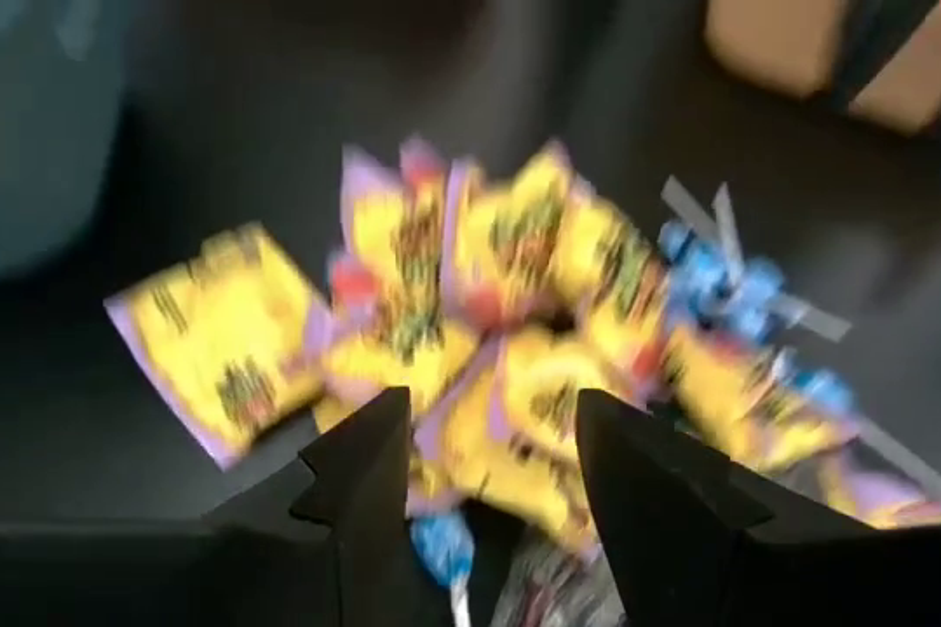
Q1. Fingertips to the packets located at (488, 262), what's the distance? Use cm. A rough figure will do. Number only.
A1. 13

